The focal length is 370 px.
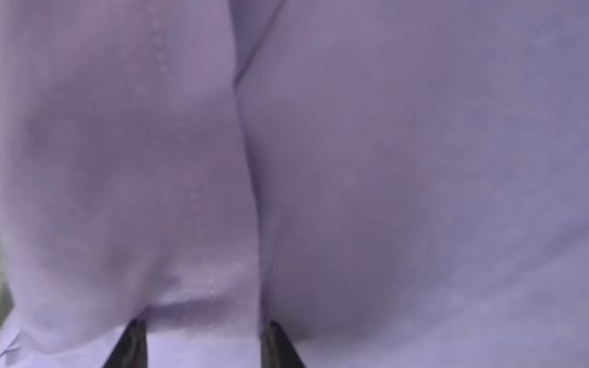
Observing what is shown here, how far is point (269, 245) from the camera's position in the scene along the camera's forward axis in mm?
98

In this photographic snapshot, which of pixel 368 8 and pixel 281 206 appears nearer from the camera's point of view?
pixel 368 8

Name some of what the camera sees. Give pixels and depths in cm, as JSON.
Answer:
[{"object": "cloth", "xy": [497, 85], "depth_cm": 7.4}]

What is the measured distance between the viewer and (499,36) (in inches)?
2.79

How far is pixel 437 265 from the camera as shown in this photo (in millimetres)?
89

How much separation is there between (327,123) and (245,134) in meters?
0.02

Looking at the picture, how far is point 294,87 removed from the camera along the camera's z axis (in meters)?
0.08

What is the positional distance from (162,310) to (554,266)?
0.09m

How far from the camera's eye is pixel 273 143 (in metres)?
0.09

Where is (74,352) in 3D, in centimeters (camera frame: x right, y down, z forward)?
(-8.3, 6.0, 13.2)

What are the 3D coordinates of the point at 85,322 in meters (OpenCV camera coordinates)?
(-0.065, 0.041, 0.109)

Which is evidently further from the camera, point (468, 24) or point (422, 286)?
point (422, 286)

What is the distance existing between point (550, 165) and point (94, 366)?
14.6cm

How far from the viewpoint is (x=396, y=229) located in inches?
3.48

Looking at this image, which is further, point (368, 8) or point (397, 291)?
point (397, 291)

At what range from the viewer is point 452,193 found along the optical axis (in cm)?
8.3

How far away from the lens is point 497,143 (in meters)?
0.08
